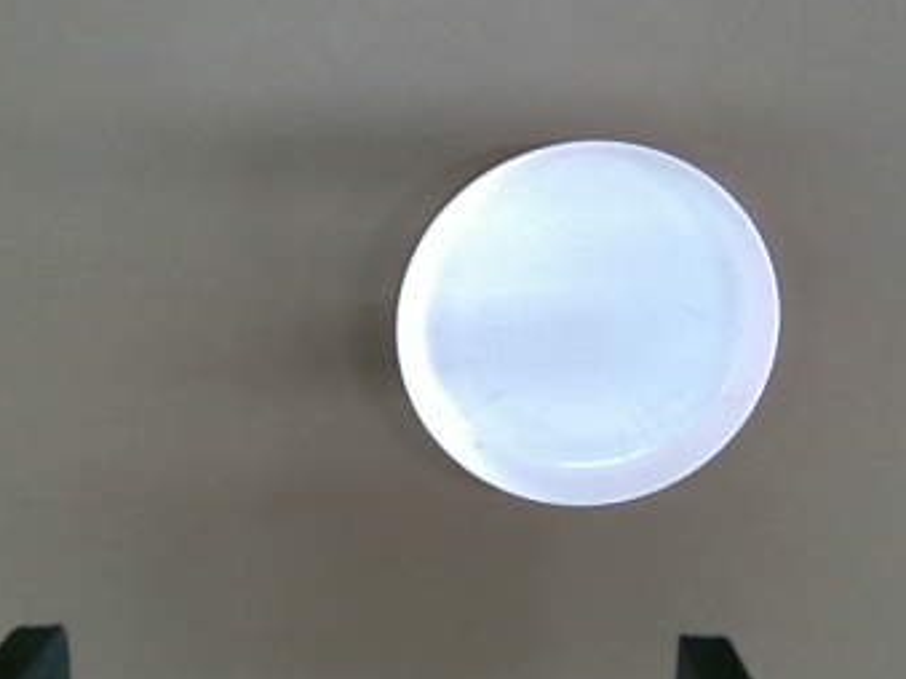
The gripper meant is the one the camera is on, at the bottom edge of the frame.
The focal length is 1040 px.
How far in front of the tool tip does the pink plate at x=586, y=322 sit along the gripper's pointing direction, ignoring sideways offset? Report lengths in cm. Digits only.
35.1
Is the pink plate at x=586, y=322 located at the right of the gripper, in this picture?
Yes
